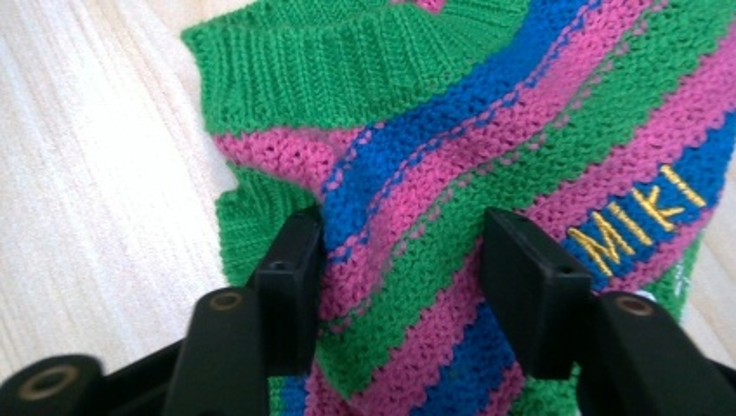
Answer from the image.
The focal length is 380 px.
> What distance separates point column 23, row 156 from the camera? (in centimeters)
10.9 cm
> What is the direct line distance between point column 679, row 120 and the knitted garment at column 486, row 165? (in centimeters)
4.5 cm
> Checking: how far is the knitted garment at column 486, row 165 from my camera right now? (in centimeters)
8.7 cm
> Which is at less depth: point column 44, row 229 or point column 348, row 47?
Point column 348, row 47
> Kindly provide the distance between point column 663, row 181 and point column 492, row 356. (in centimeters)
5.6 cm
